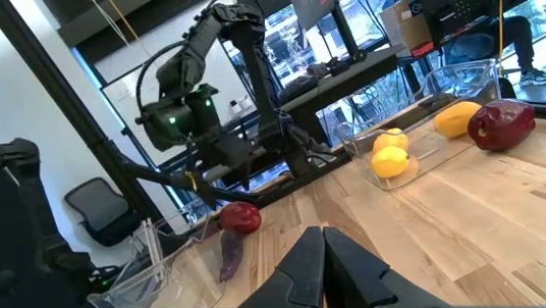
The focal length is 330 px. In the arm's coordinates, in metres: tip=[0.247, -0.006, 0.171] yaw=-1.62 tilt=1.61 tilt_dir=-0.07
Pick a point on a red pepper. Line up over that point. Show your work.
Red pepper: at (503, 123)
Spot straight below the gripper: below the image
Offset right in the image ≈ 0.240 m
Offset up in the image ≈ 0.351 m
Image right, in the arm's axes = (cos(yaw), sin(yaw)) = (cos(-1.62), sin(-1.62)) = (-0.049, -0.999)
Image up, in the arm's axes = (-sin(yaw), cos(yaw)) = (0.999, -0.049)
Move = offset right × image right + offset up × image up = 0.240 × (-0.049, -0.999) + 0.351 × (0.999, -0.049) = (0.339, -0.257) m
Goal = tip + move = (0.247, -0.006) + (0.339, -0.257) = (0.586, -0.263) m
Distance to move = √(0.339² + (-0.257)²) = 0.425 m
Lined up before moving (within 0.02 m)? 0.425 ≥ 0.02, so no
